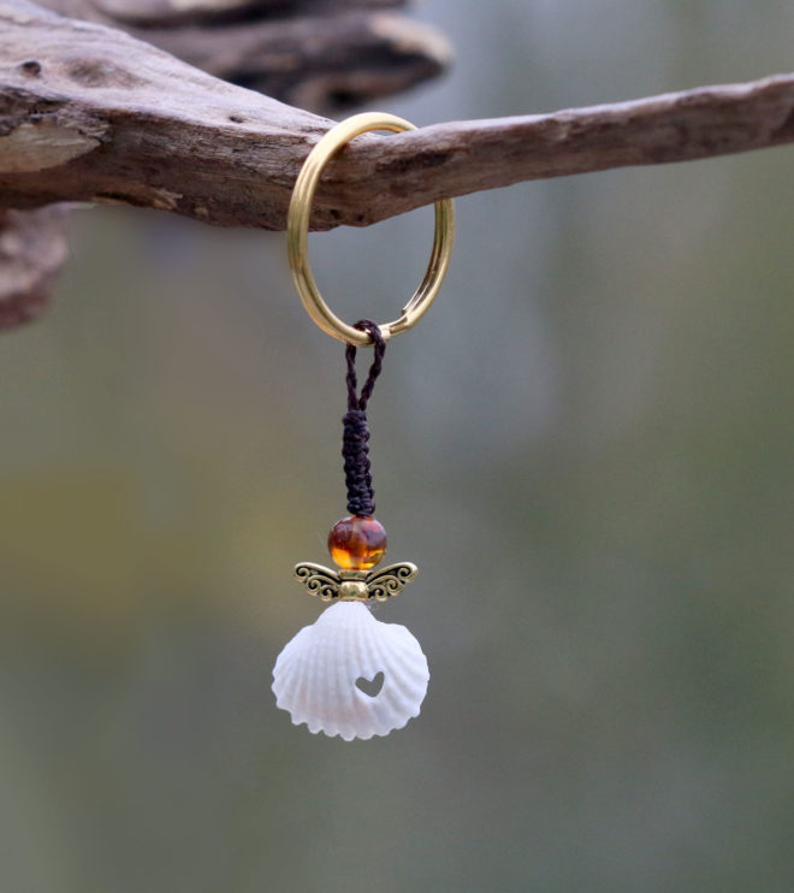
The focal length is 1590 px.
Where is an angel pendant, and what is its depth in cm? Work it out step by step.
Pixel: (353, 648)
Opposite edges: (345, 739), (360, 518)
Apparent span = √((360 - 345)² + (739 - 518)²) = 222 px
True span ≈ 3.1 cm
Depth = focal length × true span / apparent span = 1590 × 3.1 / 222 = 22.2 cm
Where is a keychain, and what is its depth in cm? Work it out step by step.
Pixel: (360, 536)
Opposite edges: (350, 738), (360, 117)
Apparent span = √((360 - 350)² + (738 - 117)²) = 621 px
True span ≈ 8.6 cm
Depth = focal length × true span / apparent span = 1590 × 8.6 / 621 = 22.0 cm
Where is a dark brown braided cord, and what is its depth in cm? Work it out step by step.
Pixel: (361, 427)
Opposite edges: (356, 514), (366, 319)
Apparent span = √((366 - 356)² + (514 - 319)²) = 195 px
True span ≈ 2.8 cm
Depth = focal length × true span / apparent span = 1590 × 2.8 / 195 = 22.8 cm
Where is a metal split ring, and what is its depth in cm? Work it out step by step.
Pixel: (303, 235)
Opposite edges: (335, 126), (385, 338)
Apparent span = √((385 - 335)² + (338 - 126)²) = 218 px
True span ≈ 2.9 cm
Depth = focal length × true span / apparent span = 1590 × 2.9 / 218 = 21.2 cm
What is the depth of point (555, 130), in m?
0.194
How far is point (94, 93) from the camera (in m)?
0.230
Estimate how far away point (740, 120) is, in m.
0.184
